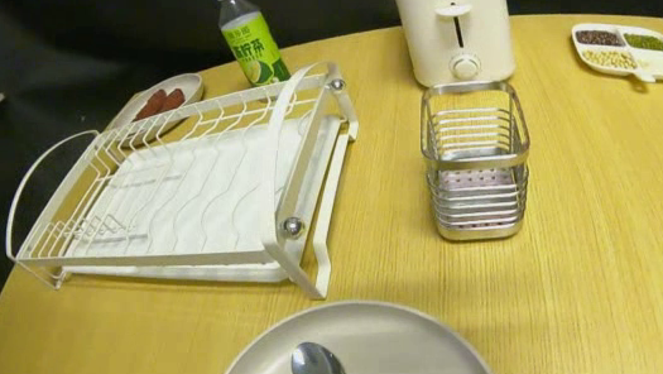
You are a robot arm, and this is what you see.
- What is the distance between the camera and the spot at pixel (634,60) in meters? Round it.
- 0.39 meters
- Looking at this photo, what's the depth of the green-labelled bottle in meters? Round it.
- 0.50 meters
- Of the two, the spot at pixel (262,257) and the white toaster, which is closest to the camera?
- The spot at pixel (262,257)
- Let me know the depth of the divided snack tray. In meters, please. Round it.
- 0.40 meters
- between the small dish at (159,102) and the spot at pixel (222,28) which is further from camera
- The small dish at (159,102)
